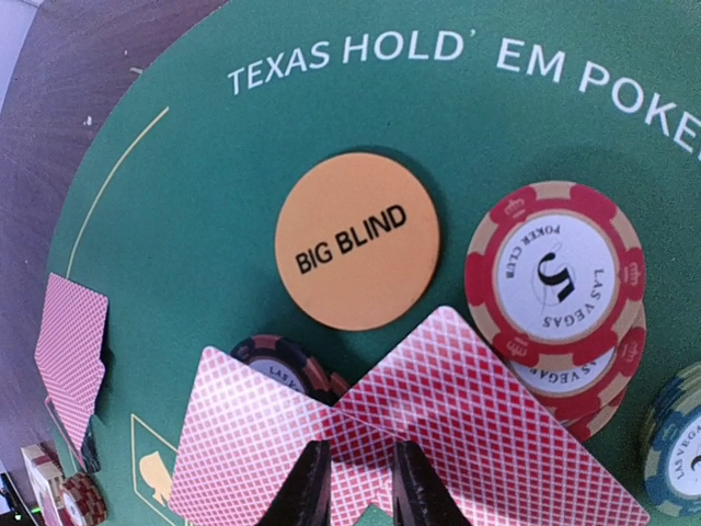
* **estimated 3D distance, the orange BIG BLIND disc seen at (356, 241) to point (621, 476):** 4.0 inches
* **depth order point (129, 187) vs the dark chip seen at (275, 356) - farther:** point (129, 187)
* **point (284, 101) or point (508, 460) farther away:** point (284, 101)
